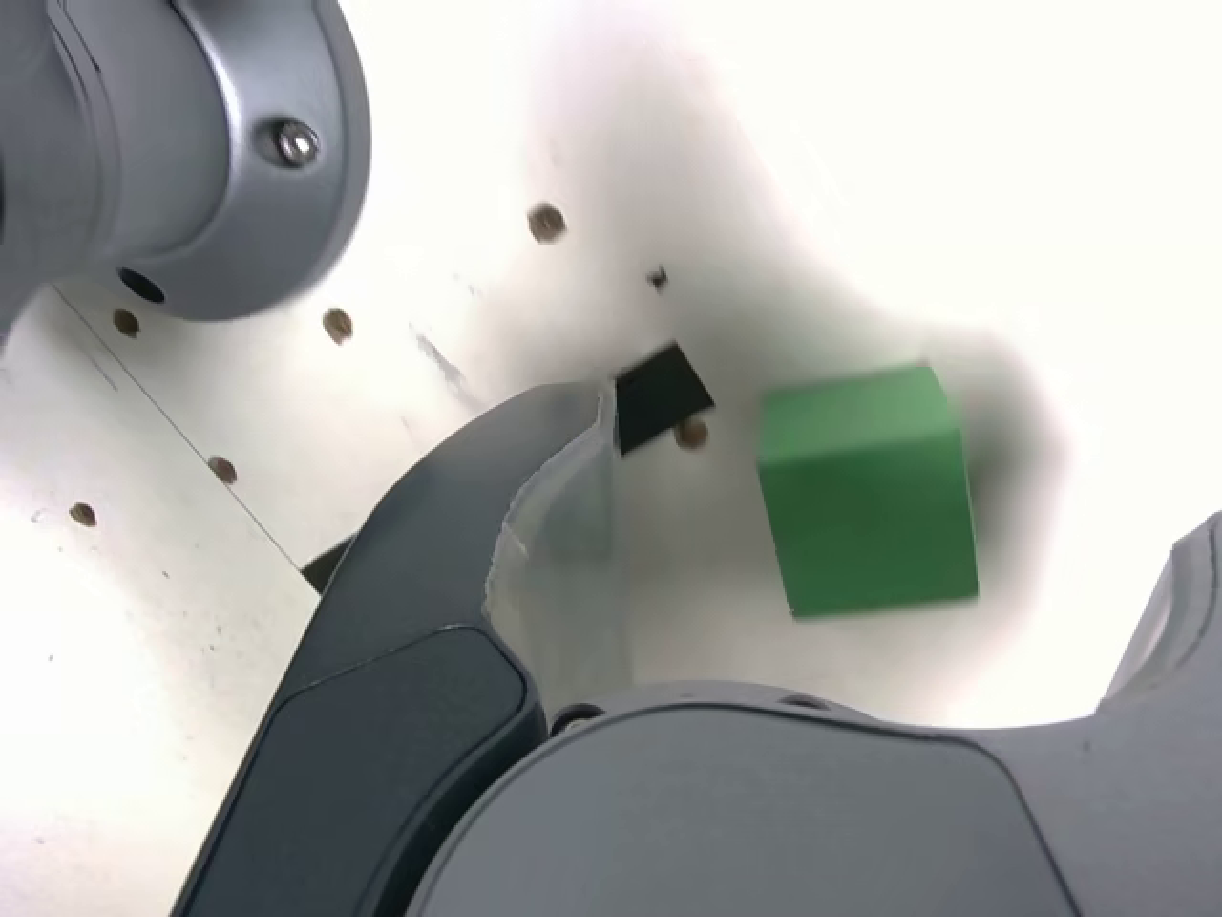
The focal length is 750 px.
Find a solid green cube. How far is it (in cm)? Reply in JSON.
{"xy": [863, 476], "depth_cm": 14.7}
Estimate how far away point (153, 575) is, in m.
0.264
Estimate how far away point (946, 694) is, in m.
0.213
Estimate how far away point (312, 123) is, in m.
0.166
